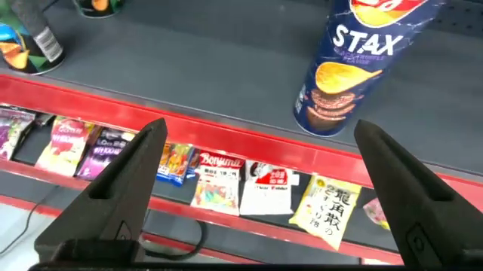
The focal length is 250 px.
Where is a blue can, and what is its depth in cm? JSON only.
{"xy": [362, 60], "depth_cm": 19.2}
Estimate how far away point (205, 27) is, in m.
0.385
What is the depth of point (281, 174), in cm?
66.1
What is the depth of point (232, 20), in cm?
40.0
